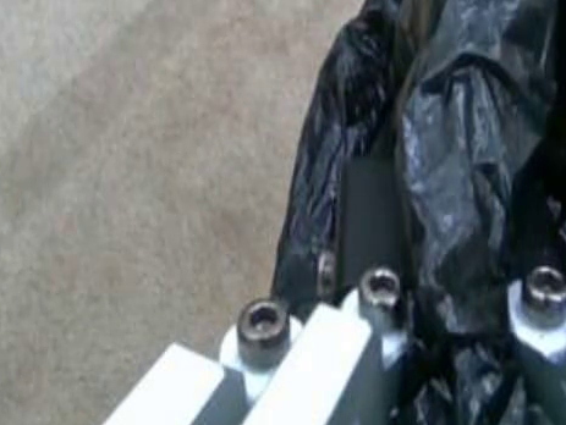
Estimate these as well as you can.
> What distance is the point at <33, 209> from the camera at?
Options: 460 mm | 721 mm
460 mm
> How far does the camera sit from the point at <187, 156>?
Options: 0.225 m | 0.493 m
0.493 m
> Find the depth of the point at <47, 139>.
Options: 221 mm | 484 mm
484 mm
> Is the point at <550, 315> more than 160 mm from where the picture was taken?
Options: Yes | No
No
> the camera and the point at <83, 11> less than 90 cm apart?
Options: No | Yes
Yes
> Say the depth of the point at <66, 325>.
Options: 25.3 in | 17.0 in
17.0 in
